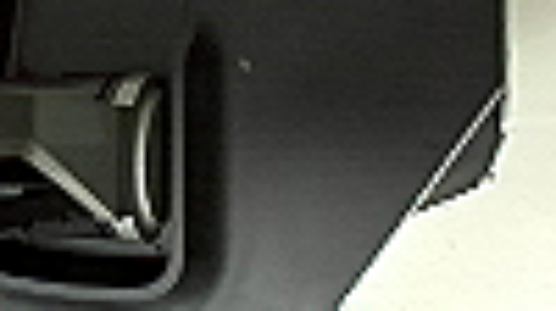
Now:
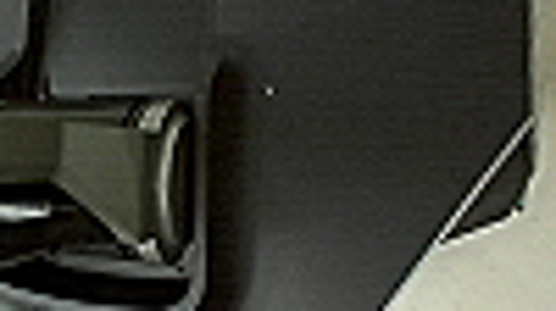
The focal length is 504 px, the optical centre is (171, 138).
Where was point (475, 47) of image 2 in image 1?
[449, 19]
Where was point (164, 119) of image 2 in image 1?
[136, 96]
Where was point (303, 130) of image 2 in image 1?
[279, 105]
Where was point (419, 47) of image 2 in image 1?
[394, 19]
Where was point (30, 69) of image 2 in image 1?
[1, 47]
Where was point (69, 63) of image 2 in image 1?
[41, 41]
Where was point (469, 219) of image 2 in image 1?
[440, 192]
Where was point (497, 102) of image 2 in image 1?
[470, 74]
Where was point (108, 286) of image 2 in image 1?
[86, 266]
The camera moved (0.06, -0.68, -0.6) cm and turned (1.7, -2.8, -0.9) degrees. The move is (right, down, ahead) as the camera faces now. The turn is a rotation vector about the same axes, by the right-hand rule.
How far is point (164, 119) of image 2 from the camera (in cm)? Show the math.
Match in image 1: (136, 96)
Lens distortion: small
Without the rotation = (136, 96) rotated by (-1.7, 2.8, 0.9) degrees = (161, 111)
Disparity in y = 111 − 119 = -8 px, too small to triangulate
Depth by eye ≈ 34.1 cm
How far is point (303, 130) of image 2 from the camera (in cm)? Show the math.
Match in image 1: (279, 105)
Lens distortion: small
Without the rotation = (279, 105) rotated by (-1.7, 2.8, 0.9) degrees = (305, 122)
Disparity in y = 122 − 130 = -8 px, too small to triangulate
Depth by eye ≈ 38.0 cm
